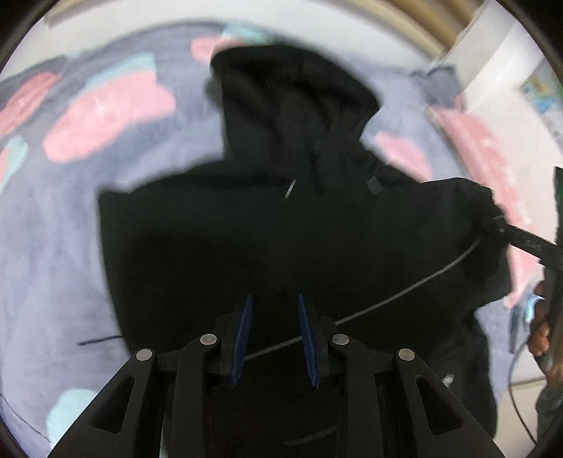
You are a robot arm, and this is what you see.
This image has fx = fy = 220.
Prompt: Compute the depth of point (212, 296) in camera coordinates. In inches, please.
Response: 6.7in.

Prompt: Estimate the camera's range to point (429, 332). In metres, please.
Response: Around 0.214m.

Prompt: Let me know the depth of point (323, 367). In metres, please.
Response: It's about 0.065m away.

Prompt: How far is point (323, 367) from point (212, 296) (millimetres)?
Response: Roughly 125mm in a straight line.

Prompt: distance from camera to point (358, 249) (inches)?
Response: Looks like 9.2in.

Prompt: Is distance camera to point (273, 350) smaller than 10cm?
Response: No.

